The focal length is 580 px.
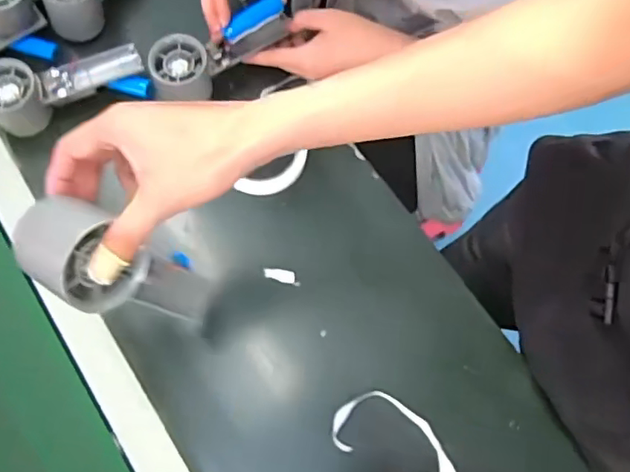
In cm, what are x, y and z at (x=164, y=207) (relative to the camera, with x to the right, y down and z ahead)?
(-8.3, -1.6, 31.5)

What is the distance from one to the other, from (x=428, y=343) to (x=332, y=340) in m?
0.09

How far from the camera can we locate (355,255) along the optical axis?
1.823 ft

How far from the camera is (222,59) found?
0.59 metres

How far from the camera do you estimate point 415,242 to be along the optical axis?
558 mm

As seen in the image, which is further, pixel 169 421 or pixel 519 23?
pixel 169 421

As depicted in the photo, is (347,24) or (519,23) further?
(347,24)

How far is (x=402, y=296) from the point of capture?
0.55 meters

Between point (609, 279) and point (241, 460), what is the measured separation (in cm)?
33.4

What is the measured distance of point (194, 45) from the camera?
0.57 m

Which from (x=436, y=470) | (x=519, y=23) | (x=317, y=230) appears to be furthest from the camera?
(x=317, y=230)

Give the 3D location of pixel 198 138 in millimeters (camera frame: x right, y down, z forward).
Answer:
(-63, -53, 309)

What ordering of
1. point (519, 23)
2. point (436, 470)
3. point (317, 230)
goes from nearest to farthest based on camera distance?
point (519, 23), point (436, 470), point (317, 230)

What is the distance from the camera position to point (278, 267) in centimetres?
55.8

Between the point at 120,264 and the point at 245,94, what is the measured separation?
343 mm

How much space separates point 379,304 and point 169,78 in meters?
0.30

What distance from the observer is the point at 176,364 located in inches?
20.83

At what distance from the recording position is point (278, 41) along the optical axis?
60.9cm

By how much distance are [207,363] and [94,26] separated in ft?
1.24

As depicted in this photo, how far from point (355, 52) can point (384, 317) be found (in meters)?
0.26

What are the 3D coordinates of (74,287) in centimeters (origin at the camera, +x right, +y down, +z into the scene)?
(-13.5, 2.9, 32.1)

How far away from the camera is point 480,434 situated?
1.672ft

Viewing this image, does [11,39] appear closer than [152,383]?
No
